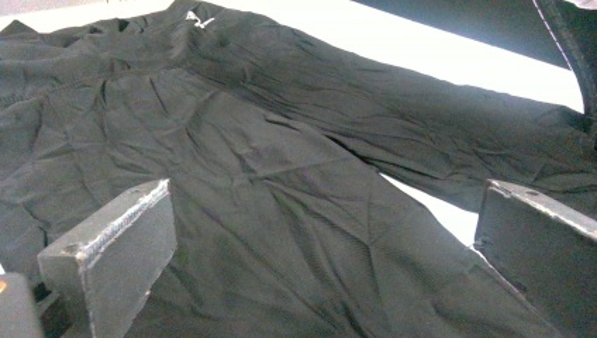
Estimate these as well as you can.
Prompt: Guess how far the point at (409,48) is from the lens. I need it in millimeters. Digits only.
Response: 399

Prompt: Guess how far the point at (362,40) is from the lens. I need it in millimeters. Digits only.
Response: 398

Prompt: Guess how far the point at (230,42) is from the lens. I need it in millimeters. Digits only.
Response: 332

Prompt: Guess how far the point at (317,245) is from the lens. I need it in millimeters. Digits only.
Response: 165

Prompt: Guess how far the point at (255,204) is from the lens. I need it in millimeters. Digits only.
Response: 180

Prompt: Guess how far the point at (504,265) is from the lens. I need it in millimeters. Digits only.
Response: 76

